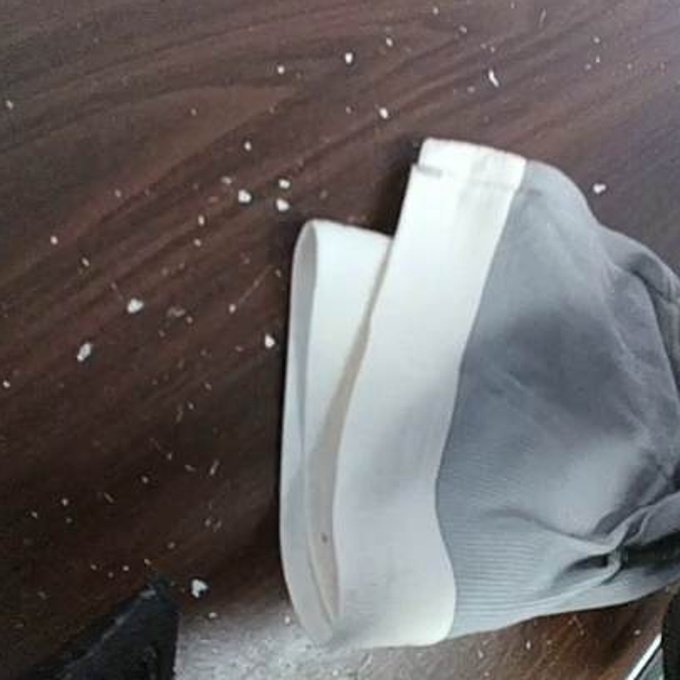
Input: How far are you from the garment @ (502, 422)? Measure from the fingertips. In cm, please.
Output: approx 9.6 cm
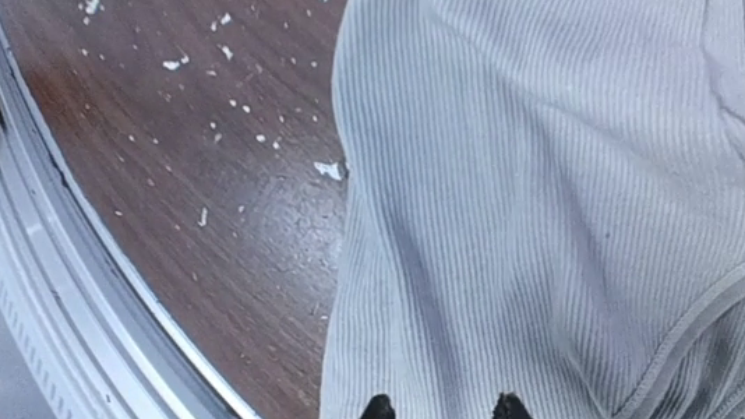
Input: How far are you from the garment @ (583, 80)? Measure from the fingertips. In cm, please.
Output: approx 9.3 cm
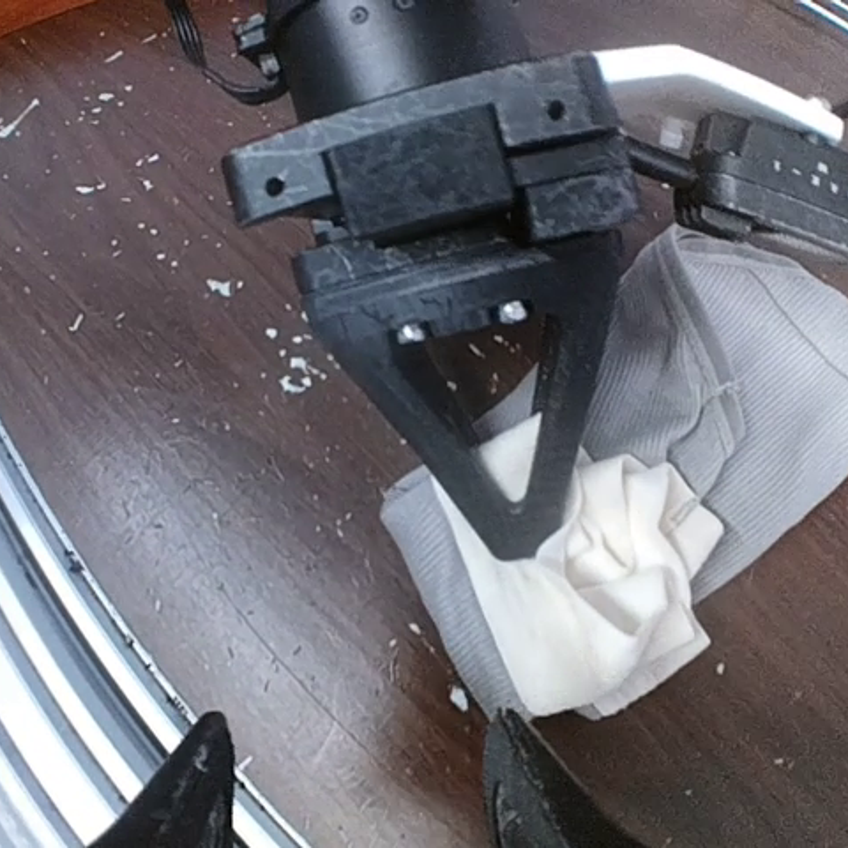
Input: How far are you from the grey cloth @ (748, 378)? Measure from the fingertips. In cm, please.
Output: approx 15.3 cm
